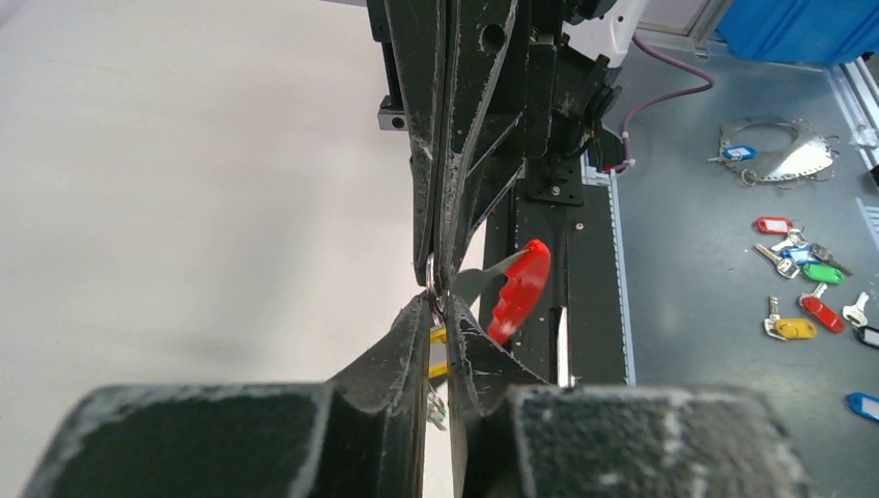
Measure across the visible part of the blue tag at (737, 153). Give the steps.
Physical span ≈ 5.0 cm
Endpoints: (721, 153), (756, 153)
Span in pixels = 756 − 721 = 35 px
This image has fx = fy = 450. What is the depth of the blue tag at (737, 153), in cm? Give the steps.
Depth = focal length × physical span / span in pixels = 450 × 5.0 / 35 = 64.3 cm
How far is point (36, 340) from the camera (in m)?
0.42
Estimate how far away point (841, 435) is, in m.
0.43
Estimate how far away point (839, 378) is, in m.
0.46
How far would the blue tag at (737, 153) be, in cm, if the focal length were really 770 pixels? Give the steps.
Depth = focal length × physical span / span in pixels = 770 × 5.0 / 35 = 110.0 cm
